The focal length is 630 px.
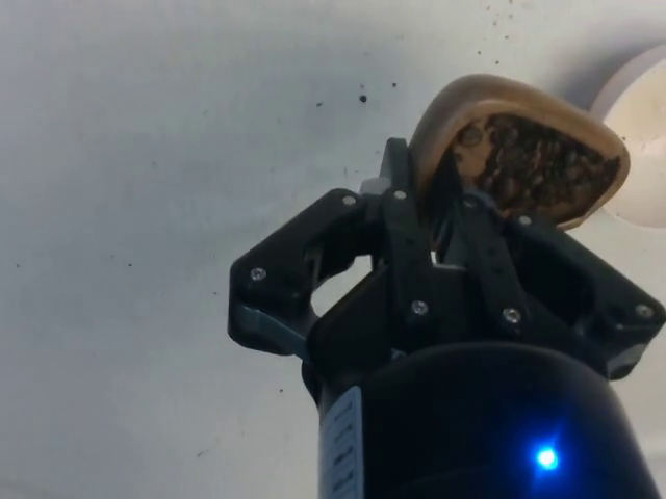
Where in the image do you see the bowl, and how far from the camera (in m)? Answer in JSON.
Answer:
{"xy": [645, 155], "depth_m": 0.418}

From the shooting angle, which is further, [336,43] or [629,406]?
[629,406]

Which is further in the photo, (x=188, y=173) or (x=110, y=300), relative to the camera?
(x=110, y=300)

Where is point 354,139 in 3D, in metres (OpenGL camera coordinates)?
(0.012, 0.079, -0.411)

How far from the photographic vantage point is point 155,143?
1.341ft

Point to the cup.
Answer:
[520,151]

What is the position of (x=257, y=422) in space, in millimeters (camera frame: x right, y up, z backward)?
(-70, -146, -572)

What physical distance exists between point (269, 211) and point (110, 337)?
17.5 centimetres

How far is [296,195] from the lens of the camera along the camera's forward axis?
1.427 ft

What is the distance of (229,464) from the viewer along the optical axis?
60.6 cm

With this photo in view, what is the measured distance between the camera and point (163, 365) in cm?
52.7

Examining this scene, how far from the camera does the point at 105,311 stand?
49.0 cm

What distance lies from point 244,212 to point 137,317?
0.130m

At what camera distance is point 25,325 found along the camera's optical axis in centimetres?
49.6

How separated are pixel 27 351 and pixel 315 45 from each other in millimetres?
338

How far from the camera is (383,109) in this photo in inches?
15.74

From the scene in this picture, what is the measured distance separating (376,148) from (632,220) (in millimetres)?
167

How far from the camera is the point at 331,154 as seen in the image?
417 mm

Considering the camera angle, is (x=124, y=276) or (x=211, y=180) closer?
(x=211, y=180)
